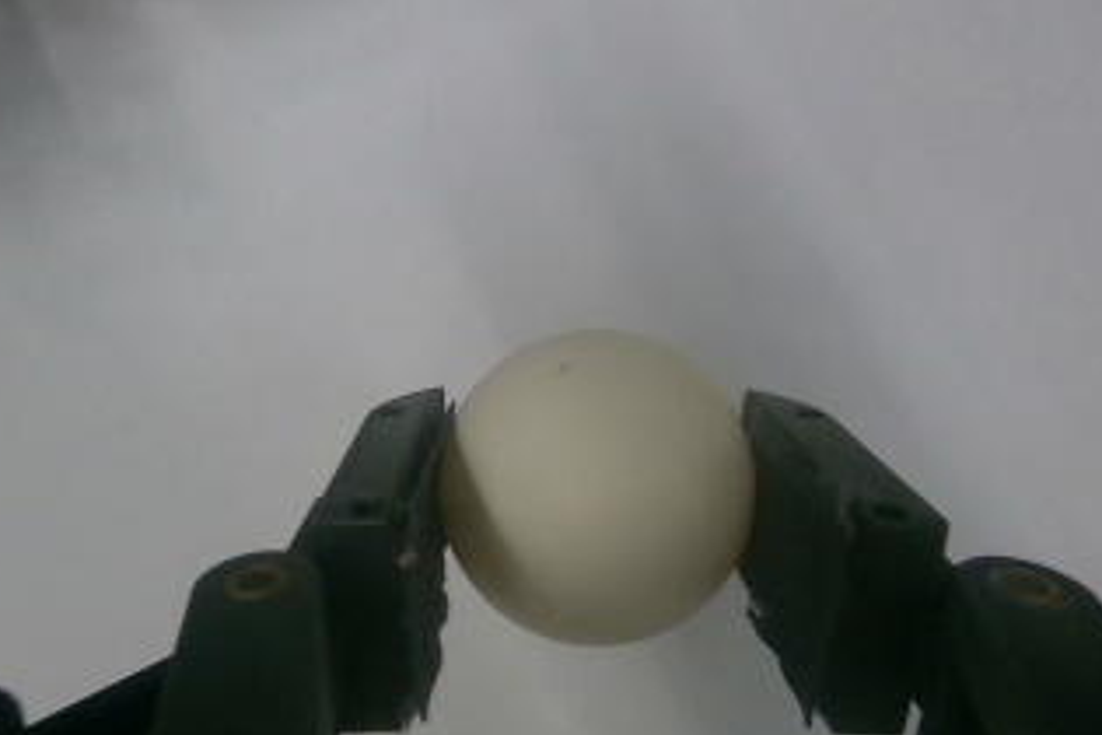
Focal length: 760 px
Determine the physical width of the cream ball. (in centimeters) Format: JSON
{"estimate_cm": 3.2}
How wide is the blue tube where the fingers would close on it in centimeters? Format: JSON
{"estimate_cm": null}
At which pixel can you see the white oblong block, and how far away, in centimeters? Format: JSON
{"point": null, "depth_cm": null}
